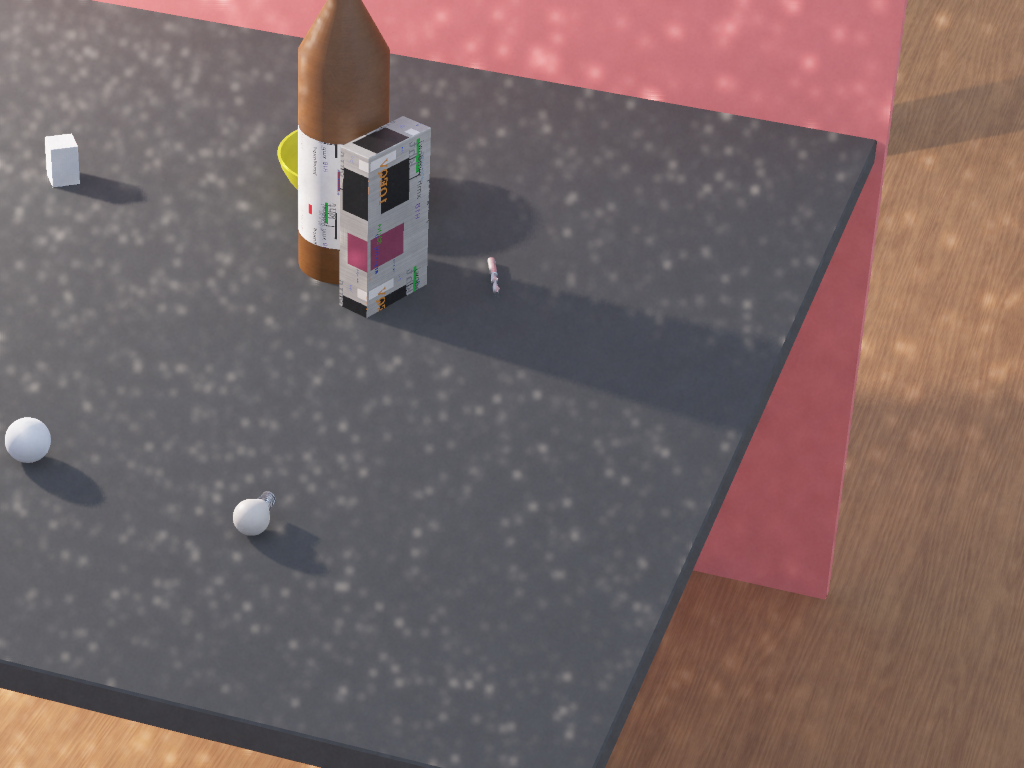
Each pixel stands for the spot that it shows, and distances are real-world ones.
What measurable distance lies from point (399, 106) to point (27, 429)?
78.6cm

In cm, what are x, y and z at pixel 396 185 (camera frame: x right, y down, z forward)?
(-11.0, -18.9, 248.5)

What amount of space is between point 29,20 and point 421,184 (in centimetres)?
76.5

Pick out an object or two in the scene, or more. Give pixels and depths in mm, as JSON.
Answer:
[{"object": "bulb", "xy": [254, 514], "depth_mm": 2203}]

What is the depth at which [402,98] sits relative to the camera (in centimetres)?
293.3

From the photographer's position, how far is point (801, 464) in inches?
123.76

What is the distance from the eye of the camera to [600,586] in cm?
218.2

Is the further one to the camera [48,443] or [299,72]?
[299,72]

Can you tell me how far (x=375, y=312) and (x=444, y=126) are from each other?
0.408 m

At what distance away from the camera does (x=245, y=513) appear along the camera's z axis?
2.203 meters

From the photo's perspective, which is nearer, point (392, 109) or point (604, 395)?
point (604, 395)

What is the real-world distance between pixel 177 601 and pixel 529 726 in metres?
0.322

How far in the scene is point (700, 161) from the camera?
2.834 m

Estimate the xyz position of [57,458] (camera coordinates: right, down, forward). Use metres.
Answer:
(-0.401, 0.066, 2.307)

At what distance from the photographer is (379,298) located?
253.3 centimetres

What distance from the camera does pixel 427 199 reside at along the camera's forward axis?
253.4 centimetres

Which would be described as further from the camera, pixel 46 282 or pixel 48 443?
pixel 46 282

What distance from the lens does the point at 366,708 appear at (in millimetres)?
2036
